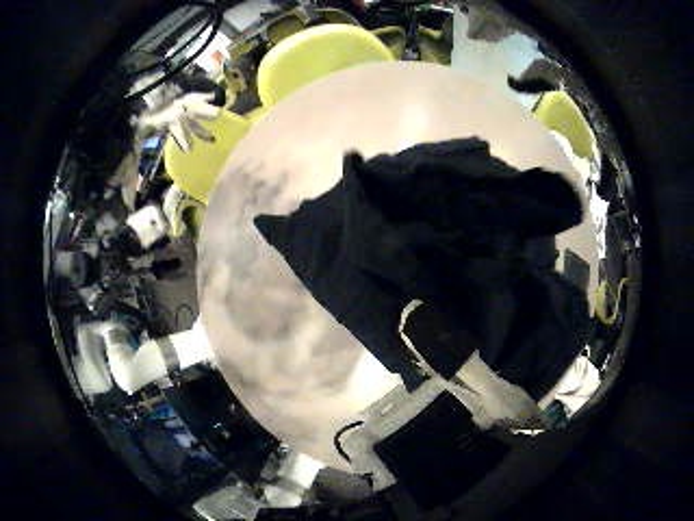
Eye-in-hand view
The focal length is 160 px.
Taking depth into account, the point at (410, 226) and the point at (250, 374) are 36 centimeters apart.
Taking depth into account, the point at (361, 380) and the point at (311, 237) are 20 centimeters apart.
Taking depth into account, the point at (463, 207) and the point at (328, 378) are 27 centimeters apart.
